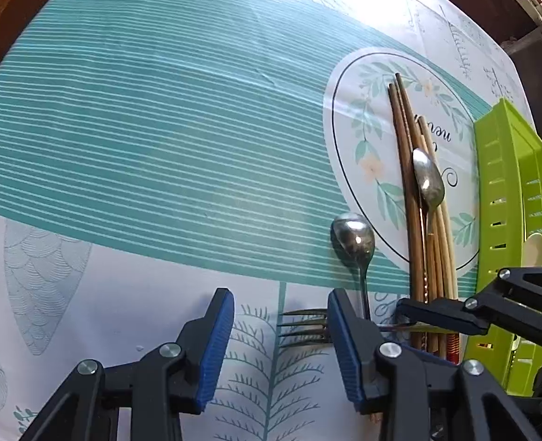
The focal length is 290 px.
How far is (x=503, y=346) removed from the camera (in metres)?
0.149

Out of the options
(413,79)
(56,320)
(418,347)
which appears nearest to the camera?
(56,320)

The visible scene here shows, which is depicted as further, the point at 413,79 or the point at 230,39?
the point at 413,79

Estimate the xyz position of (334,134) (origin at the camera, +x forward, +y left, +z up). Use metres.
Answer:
(0.178, -0.041, 0.056)

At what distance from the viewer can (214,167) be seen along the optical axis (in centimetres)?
15.2

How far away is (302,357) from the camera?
0.148 m

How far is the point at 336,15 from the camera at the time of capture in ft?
0.673

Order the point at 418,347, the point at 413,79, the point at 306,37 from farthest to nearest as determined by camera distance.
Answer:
the point at 413,79, the point at 306,37, the point at 418,347

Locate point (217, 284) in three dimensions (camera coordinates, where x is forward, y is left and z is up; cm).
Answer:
(14.2, 2.7, -3.2)

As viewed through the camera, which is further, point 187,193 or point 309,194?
point 309,194

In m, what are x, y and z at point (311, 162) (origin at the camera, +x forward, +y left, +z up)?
(0.169, -0.024, 0.035)

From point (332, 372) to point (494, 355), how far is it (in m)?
0.137

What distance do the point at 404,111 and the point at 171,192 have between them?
18.1cm

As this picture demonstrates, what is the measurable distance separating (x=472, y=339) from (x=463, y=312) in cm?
9.7

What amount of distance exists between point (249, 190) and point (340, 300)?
3.12 inches

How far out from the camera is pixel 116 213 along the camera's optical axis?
0.132m

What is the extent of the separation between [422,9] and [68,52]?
398 mm

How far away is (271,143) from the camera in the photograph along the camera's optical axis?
164 mm

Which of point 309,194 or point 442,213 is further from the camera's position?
point 442,213

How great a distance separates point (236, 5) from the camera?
176 millimetres

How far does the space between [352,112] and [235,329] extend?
15.8cm

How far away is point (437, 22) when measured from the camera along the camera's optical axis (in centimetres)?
27.0

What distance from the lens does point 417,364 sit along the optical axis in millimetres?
64
